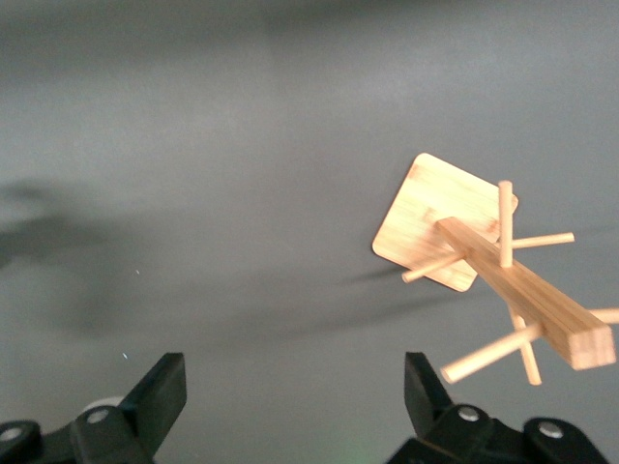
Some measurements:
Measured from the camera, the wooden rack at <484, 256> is 37.4 centimeters away.
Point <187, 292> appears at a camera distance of 60.3 centimeters.
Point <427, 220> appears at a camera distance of 54.6 centimeters.
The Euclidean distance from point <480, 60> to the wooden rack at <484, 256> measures 29.4 centimeters.
